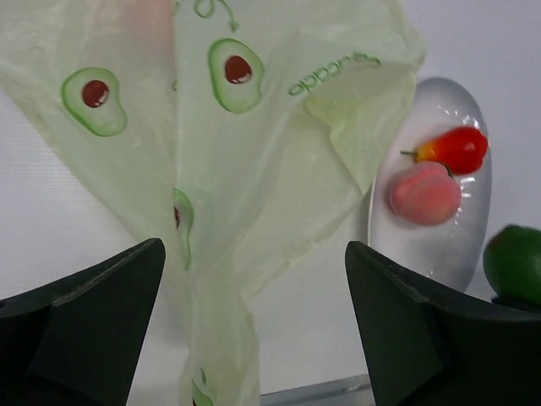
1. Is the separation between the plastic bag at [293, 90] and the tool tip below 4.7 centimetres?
No.
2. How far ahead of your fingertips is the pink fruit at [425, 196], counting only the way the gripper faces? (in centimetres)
Around 16.4 centimetres.
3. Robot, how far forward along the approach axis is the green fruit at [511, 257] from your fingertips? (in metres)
Around 0.072 metres.
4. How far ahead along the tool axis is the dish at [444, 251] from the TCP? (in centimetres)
Around 16.2 centimetres.
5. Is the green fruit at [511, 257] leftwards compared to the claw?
No.
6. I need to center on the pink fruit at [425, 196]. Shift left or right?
Right.
